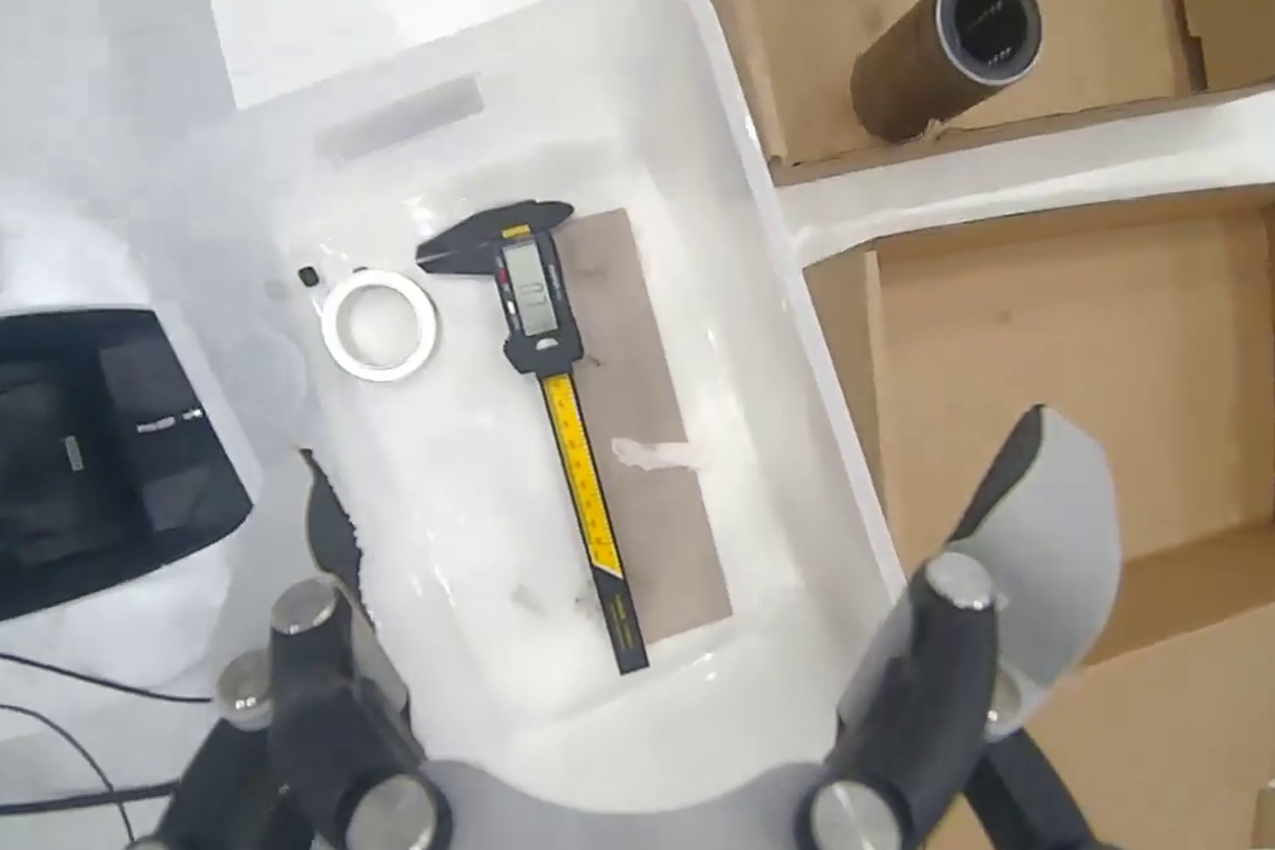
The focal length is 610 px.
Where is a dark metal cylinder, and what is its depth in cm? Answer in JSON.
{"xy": [949, 51], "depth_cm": 23.2}
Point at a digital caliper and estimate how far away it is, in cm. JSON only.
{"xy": [564, 407], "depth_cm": 28.7}
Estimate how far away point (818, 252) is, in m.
0.31
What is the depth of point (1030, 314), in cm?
32.7
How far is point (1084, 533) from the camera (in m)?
0.08
